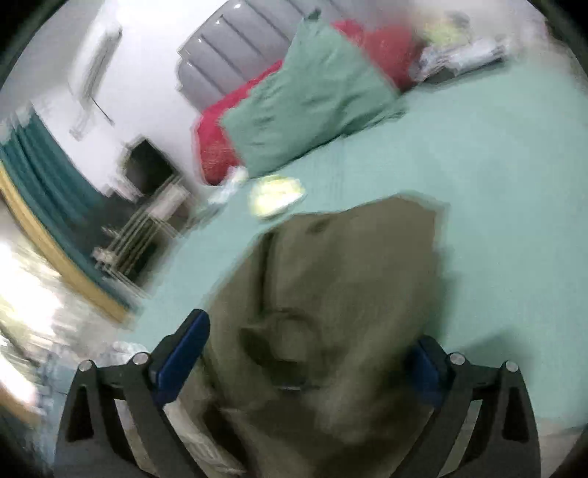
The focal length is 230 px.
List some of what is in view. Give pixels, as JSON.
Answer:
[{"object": "jacket", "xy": [331, 294]}]

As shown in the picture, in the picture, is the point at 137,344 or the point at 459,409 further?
the point at 137,344

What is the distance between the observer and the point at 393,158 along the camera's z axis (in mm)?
327

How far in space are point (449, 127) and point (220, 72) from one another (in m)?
1.429

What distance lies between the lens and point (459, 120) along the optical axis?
0.924 ft

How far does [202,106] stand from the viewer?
1280mm

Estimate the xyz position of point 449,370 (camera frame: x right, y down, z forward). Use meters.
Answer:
(0.057, 0.045, 0.062)

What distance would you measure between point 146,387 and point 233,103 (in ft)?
3.850

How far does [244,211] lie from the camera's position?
562mm

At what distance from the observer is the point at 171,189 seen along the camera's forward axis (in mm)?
1573

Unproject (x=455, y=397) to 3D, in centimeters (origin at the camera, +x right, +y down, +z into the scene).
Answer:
(5.1, 4.7, 4.7)

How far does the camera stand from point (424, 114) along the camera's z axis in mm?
367

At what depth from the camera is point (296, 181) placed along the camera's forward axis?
0.493 m

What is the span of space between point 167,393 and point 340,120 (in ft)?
2.124

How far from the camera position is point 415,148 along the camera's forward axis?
1.013 feet

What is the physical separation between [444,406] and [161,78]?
2095 mm

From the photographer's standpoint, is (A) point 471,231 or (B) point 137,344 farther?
(B) point 137,344

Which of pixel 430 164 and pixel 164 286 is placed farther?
pixel 164 286
